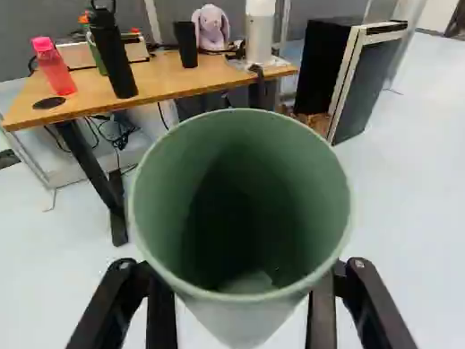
Is the pink bottle at (56, 71) more than 110 mm wide, edge to edge? (Y/N)
N.
Which is nearer in depth, the black cup at (185, 44) or the green cup at (241, 210)? Answer in a sentence.
Of the black cup at (185, 44) and the green cup at (241, 210), the lower depth value goes to the green cup.
Seen from the camera, which is farther off, the bench at (159, 84) or the black bottle at (111, 54)? Answer in a sentence.
Of the bench at (159, 84) and the black bottle at (111, 54), the one sitting further away is the bench.
